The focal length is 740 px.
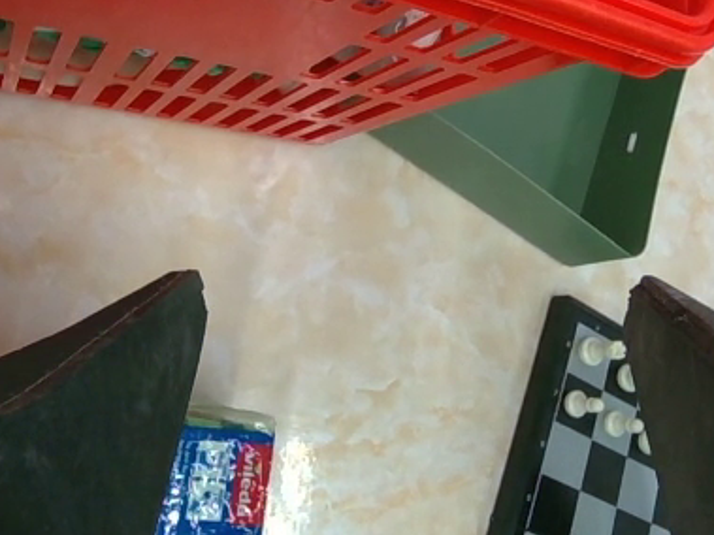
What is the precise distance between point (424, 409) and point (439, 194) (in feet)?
0.419

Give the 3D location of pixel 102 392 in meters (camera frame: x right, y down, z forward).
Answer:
(-0.035, 0.017, 0.107)

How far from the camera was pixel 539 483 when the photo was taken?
0.435 meters

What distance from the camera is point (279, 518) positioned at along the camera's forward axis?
0.379 metres

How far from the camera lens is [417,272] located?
434mm

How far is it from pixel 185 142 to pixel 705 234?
40.4 centimetres

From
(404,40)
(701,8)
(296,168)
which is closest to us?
(701,8)

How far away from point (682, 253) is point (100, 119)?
0.417 meters

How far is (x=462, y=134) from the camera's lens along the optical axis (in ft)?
1.268

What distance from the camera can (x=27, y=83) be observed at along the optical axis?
324 mm

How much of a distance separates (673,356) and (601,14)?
0.351 feet

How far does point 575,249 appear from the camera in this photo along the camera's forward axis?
45.5 cm

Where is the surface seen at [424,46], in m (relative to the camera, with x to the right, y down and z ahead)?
(0.024, -0.077, 0.249)

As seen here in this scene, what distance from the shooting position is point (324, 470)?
1.292 ft

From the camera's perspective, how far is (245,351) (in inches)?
15.06

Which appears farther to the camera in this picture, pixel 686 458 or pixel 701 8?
pixel 701 8

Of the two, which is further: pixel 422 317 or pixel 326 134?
pixel 422 317

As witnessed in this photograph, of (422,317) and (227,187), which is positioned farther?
(422,317)

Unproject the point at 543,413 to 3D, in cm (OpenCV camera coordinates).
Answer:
(11.2, 8.7, 44.5)

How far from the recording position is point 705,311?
0.382 feet

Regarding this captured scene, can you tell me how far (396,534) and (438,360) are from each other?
0.314 feet

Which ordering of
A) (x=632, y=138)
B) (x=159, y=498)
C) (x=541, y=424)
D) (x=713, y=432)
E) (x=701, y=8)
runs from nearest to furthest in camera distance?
1. (x=713, y=432)
2. (x=159, y=498)
3. (x=701, y=8)
4. (x=541, y=424)
5. (x=632, y=138)

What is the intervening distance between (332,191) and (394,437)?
14.1cm
